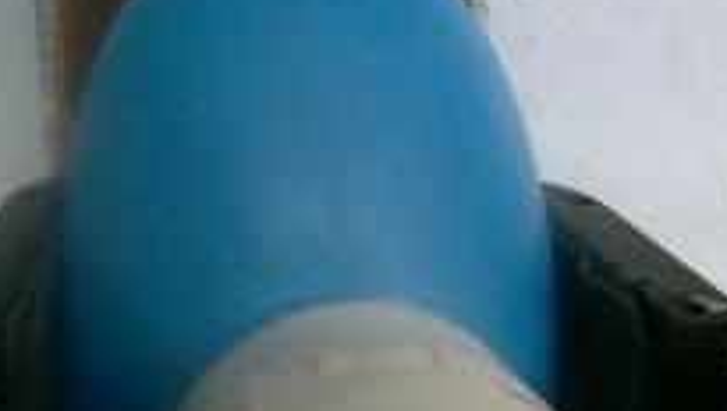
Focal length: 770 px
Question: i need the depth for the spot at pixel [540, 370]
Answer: 0.090 m

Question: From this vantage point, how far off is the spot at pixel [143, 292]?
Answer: 0.075 m

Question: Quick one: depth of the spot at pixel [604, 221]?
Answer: 0.099 m

